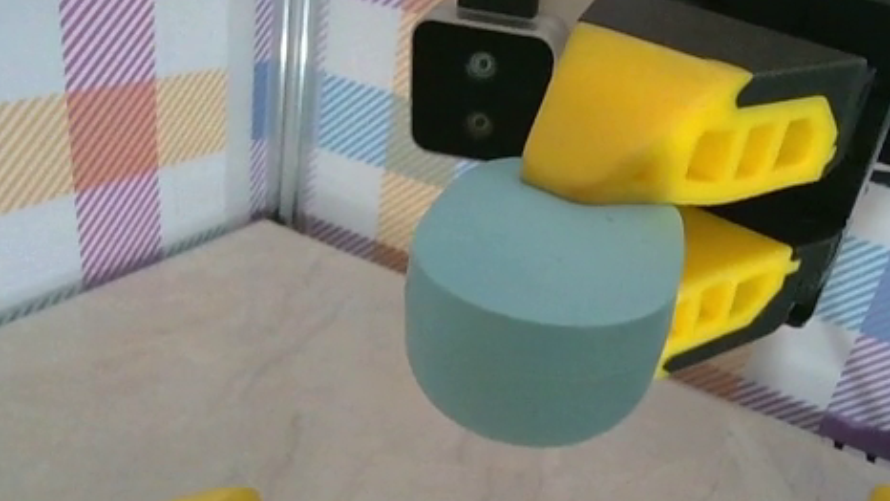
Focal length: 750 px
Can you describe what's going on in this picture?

A black robotic gripper with yellow fingers is holding a smooth, pale blue-green rounded block above a light surface. Behind it are panels covered in a colorful checked pattern, with a shiny metal post at the corner. Bits of yellow also peek in along the bottom edge.

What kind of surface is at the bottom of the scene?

A pale, beige-pink surface with a faint marbled look.

gripper aperture needed for the object at (541,301) (metres)? No need to be exact.

0.04

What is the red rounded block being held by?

It's not red; it's a pale blue-green block, held by yellow gripper fingers.

